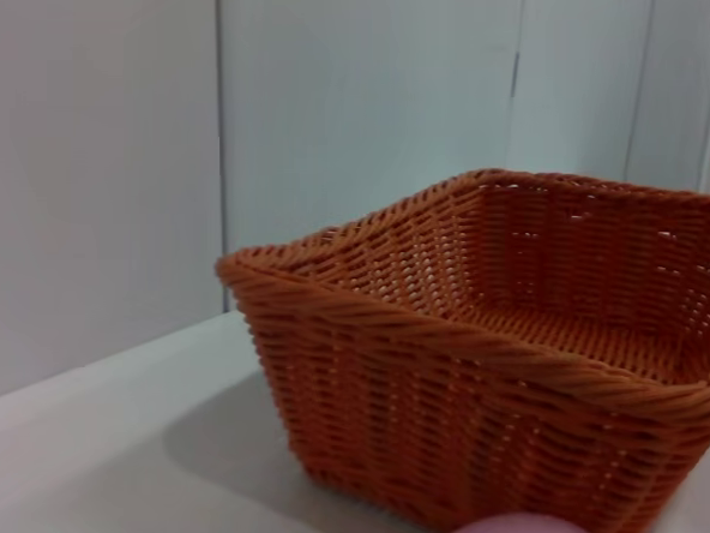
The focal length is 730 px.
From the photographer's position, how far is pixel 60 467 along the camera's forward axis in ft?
1.130

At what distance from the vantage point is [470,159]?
0.731 m

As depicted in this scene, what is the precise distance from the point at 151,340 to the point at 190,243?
69 millimetres

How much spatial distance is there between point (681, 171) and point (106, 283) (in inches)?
35.90

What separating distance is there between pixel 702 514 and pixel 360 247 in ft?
0.673

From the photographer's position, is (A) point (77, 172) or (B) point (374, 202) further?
(B) point (374, 202)

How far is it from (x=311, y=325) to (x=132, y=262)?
21.1cm

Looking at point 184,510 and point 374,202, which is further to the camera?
point 374,202

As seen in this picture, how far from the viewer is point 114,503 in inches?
12.63

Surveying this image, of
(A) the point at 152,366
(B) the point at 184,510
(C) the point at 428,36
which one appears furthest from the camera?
(C) the point at 428,36

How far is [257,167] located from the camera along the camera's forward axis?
1.666 ft

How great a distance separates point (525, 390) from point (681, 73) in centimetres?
93.4

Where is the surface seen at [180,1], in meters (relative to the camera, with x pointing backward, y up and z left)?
(-0.431, 0.155, 0.102)

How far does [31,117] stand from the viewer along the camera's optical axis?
37.9 cm

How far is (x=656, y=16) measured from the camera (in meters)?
0.979

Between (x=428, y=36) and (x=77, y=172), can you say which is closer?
(x=77, y=172)

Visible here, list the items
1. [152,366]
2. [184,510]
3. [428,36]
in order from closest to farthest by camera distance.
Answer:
[184,510] < [152,366] < [428,36]

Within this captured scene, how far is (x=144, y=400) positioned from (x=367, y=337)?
7.41 inches

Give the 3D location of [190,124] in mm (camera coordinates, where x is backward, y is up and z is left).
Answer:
(-459, 89, 103)

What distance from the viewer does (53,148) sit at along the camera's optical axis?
15.44 inches

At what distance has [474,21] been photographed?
2.189ft

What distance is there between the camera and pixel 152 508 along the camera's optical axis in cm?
31.8

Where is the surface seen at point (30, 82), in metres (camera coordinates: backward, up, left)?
(-0.373, 0.094, 0.165)
